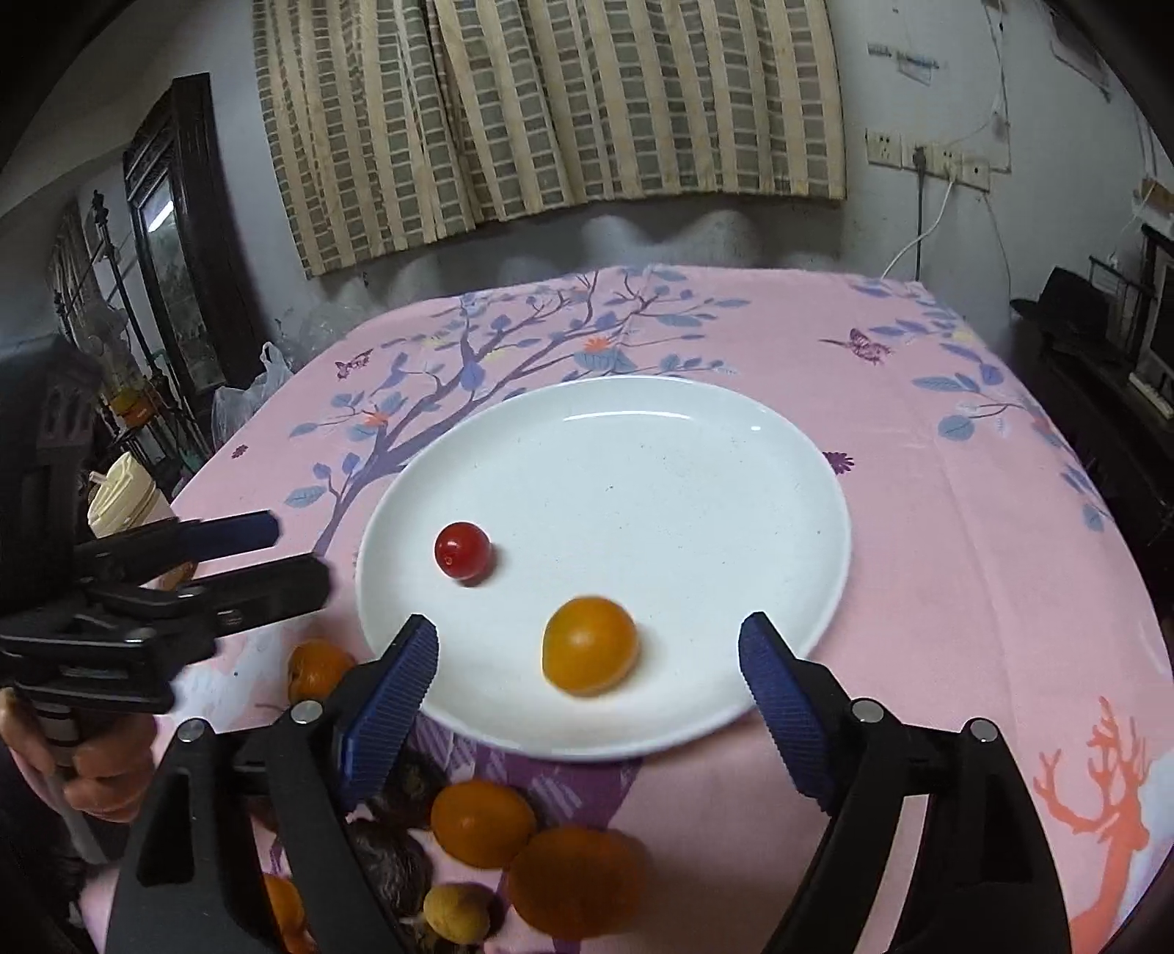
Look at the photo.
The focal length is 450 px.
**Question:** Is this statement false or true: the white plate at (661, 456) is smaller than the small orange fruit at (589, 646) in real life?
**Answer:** false

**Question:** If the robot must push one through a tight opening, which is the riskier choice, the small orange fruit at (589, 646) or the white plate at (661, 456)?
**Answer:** the white plate

